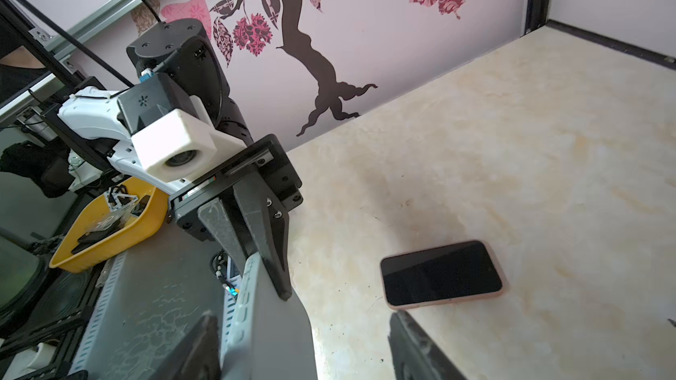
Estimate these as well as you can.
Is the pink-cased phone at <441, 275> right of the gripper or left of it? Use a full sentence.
In this image, the pink-cased phone at <441, 275> sits on the gripper's right.

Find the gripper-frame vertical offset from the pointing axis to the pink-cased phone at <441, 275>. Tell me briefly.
Go 7.9 inches down.

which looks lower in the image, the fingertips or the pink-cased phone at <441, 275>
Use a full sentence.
The fingertips are lower in the image.

